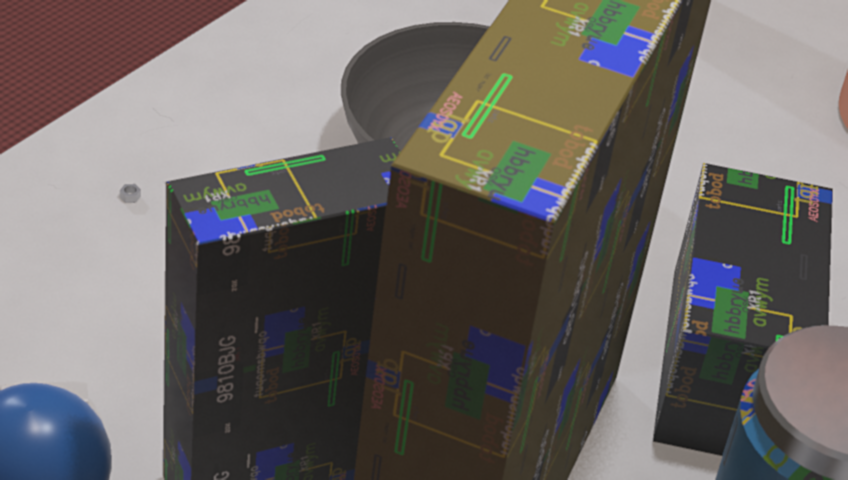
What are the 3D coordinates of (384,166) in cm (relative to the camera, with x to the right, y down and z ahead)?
(-1.6, -2.9, 72.6)

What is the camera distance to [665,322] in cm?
93.2

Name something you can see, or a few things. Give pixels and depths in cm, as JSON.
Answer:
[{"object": "nut", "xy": [130, 189], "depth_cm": 96.1}]

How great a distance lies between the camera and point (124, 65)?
2.300 m

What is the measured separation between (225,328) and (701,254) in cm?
25.2

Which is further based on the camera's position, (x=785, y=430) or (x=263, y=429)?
(x=263, y=429)

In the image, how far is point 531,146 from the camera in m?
0.595

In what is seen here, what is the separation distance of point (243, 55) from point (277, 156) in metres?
0.092

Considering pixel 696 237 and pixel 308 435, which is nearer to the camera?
pixel 308 435

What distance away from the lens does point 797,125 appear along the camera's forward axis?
3.499 ft

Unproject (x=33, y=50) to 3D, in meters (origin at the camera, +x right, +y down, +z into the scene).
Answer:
(-0.491, -0.238, 2.304)

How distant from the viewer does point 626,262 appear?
2.551 ft

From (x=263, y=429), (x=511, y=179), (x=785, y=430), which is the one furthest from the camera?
(x=263, y=429)

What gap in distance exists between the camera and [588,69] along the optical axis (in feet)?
2.064

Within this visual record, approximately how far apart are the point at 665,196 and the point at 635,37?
368 millimetres

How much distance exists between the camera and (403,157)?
584mm

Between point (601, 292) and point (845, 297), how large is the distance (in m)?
0.271

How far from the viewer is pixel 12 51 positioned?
2298mm
